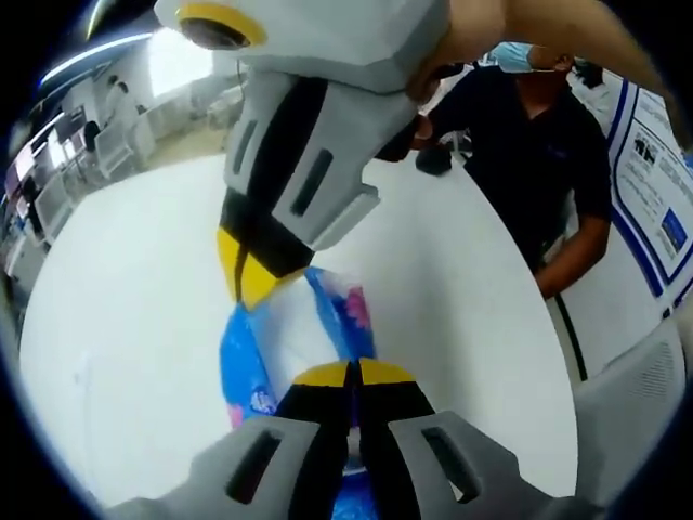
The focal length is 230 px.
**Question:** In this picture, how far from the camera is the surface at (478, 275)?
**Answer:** Close to 228 mm.

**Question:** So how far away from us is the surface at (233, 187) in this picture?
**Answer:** The surface at (233, 187) sits about 96 mm away.

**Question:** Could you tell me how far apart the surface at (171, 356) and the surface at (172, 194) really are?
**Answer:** Approximately 299 mm.

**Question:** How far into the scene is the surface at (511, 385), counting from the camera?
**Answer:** Somewhere near 149 mm.

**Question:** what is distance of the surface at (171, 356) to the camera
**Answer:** Estimated at 145 mm.

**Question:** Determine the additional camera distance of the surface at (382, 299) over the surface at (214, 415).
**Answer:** Depth difference is 81 mm.

